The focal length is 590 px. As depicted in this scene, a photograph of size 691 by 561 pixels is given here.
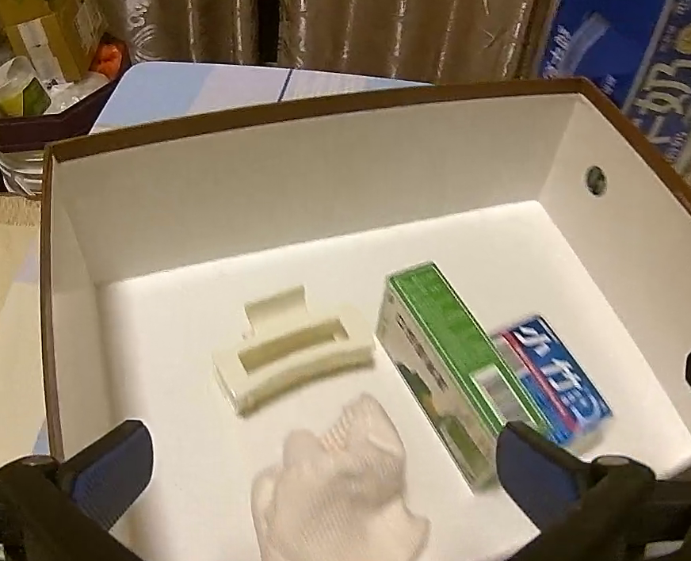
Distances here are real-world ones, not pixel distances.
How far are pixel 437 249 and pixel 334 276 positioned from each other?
7.7 cm

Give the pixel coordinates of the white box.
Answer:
(77,259)

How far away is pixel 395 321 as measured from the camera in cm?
32.4

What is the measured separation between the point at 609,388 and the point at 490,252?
0.128 meters

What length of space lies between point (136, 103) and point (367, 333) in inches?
12.52

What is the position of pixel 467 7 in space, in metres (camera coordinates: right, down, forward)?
(0.304, -0.675, 1.335)

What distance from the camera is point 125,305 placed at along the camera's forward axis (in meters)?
0.354

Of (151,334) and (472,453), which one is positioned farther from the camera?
(151,334)

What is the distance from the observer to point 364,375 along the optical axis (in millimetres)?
341

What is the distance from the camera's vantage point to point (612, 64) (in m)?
0.340

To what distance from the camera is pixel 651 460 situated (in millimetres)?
316

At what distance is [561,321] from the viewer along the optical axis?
380 millimetres

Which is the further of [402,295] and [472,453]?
[402,295]

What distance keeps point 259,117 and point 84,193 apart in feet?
0.344

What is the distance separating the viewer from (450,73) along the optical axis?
1479mm

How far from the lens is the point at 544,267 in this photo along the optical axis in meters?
0.410

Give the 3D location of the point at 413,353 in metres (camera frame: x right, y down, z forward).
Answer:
(0.036, 0.039, 0.316)

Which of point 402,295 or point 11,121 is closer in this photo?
point 402,295
